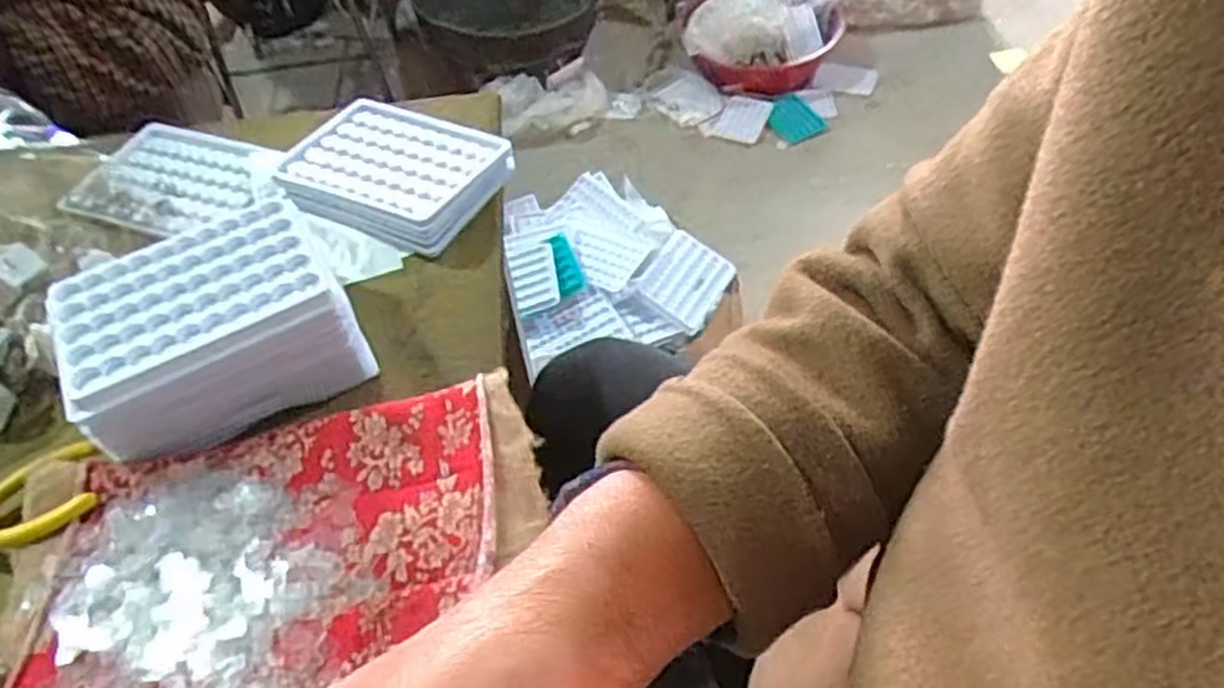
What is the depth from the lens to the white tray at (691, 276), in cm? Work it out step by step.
Edge pixels: (709, 246), (660, 315)
Real size across the line of sight ≈ 10.5 cm
Size in the image = √((709 − 660)² + (315 − 246)²) = 85 px
Focal length ≈ 820 px
Distance from the camera = focal length × real size / size in the image = 820 × 10.5 / 85 = 101.3 cm
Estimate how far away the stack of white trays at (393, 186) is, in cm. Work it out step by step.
Edge pixels: (308, 135), (484, 206)
Real size across the line of sight ≈ 12.2 cm
Size in the image = √((484 − 308)² + (206 − 135)²) = 190 px
Distance from the camera = focal length × real size / size in the image = 820 × 12.2 / 190 = 52.7 cm
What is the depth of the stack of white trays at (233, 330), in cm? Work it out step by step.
Edge pixels: (61, 399), (342, 286)
Real size across the line of sight ≈ 15.5 cm
Size in the image = √((342 − 61)² + (399 − 286)²) = 303 px
Distance from the camera = focal length × real size / size in the image = 820 × 15.5 / 303 = 41.9 cm
